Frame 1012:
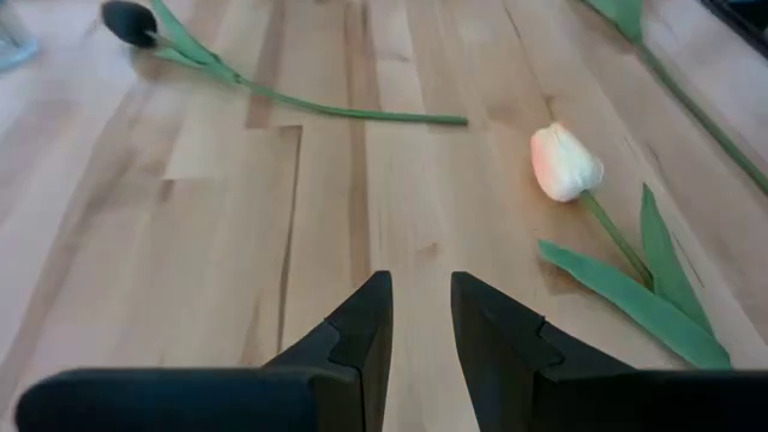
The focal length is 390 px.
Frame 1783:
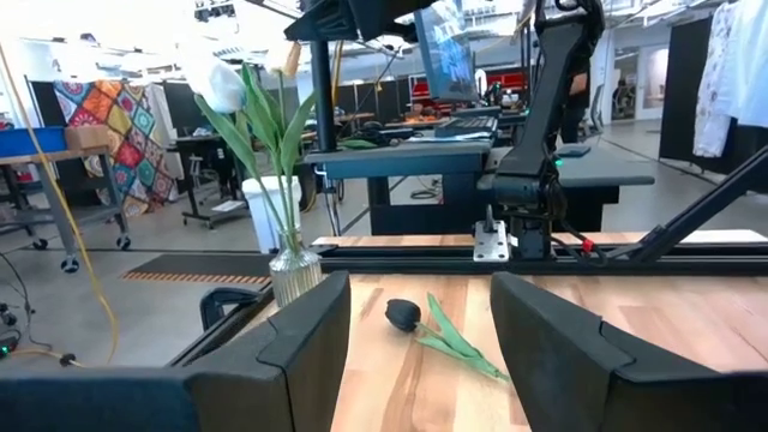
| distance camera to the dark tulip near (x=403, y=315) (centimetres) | 43.5 |
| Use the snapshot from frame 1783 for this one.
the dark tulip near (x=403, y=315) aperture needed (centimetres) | 4.0 |
